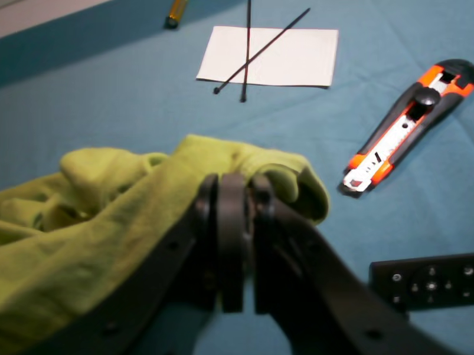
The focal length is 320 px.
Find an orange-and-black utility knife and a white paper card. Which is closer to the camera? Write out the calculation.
Orange-and-black utility knife: pixel (430, 99), depth ≈ 27.6 cm
White paper card: pixel (296, 62), depth ≈ 33.8 cm
Depths: 27.6 < 33.8
Closer: orange-and-black utility knife
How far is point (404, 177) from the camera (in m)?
0.275
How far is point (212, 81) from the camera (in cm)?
34.0
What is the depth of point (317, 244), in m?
0.081
